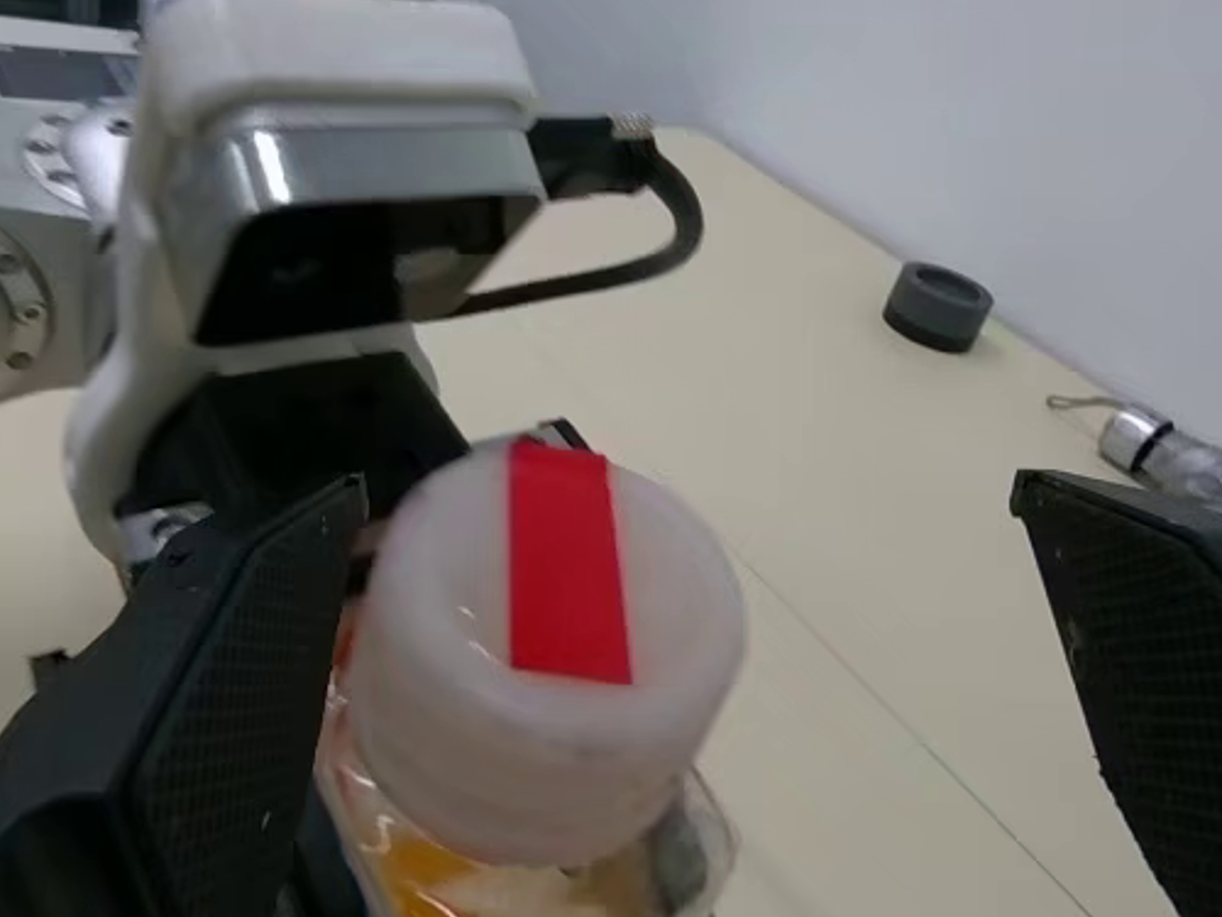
width across the red-striped white cap (m) = 0.038
distance from camera to the red-striped white cap (m) = 0.097
